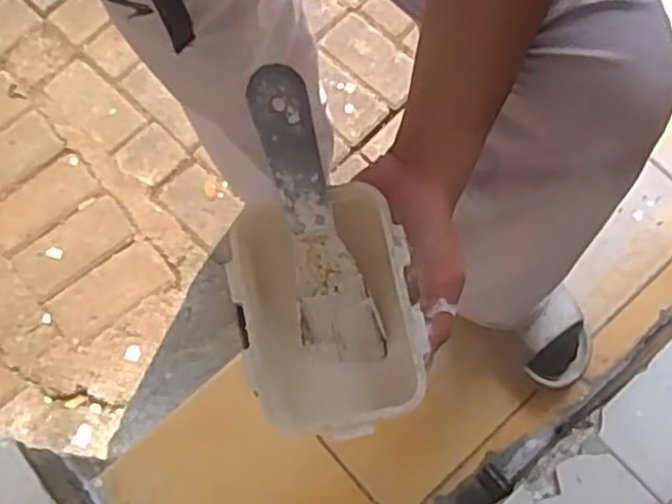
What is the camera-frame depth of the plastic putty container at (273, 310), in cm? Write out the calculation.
Opposite edges: (335, 185), (335, 438)
Physical size across the line of sight ≈ 15.2 cm
Size in pixels = 438 - 185 = 253 px
Focal length ≈ 740 px
Depth = focal length * physical size / size in pixels = 740 * 15.2 / 253 = 44.5 cm
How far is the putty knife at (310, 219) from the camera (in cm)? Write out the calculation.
Opposite edges: (258, 68), (354, 360)
Physical size across the line of sight ≈ 17.9 cm
Size in pixels = sqrt((354 - 258)^2 + (360 - 68)^2) = 307 px
Depth = focal length * physical size / size in pixels = 740 * 17.9 / 307 = 43.1 cm
